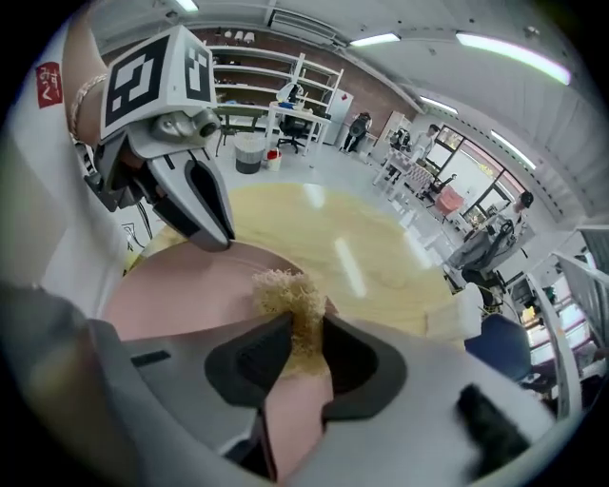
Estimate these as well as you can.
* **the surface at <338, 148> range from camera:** 146.9 inches
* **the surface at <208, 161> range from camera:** 5.0 inches
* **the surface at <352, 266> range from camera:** 8.2 inches
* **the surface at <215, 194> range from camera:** 5.2 inches
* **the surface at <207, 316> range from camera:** 4.7 inches
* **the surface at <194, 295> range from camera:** 4.8 inches
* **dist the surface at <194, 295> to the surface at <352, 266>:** 8.1 inches
